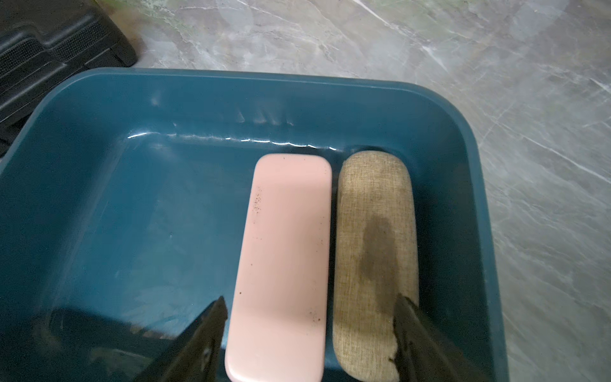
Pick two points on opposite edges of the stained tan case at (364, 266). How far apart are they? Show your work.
Actual size ≈ 6.0 cm
Edges: (335, 265), (417, 268)
Apparent size = √((417 - 335)² + (268 - 265)²) = 82 px
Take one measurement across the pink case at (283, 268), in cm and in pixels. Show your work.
Actual size ≈ 6.8 cm
Edges: (238, 266), (328, 271)
Apparent size = √((328 - 238)² + (271 - 266)²) = 90 px
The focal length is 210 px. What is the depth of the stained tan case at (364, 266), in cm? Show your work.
Depth = focal length × actual size / apparent size = 210 × 6.0 / 82 = 15.4 cm
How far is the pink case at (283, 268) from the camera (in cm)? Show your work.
Depth = focal length × actual size / apparent size = 210 × 6.8 / 90 = 15.9 cm
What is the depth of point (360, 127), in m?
0.197
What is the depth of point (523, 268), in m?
0.181
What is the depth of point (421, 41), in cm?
26.8
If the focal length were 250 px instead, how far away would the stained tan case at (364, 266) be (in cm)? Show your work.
Depth = focal length × actual size / apparent size = 250 × 6.0 / 82 = 18.3 cm
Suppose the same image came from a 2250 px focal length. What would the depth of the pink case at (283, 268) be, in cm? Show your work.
Depth = focal length × actual size / apparent size = 2250 × 6.8 / 90 = 170.0 cm
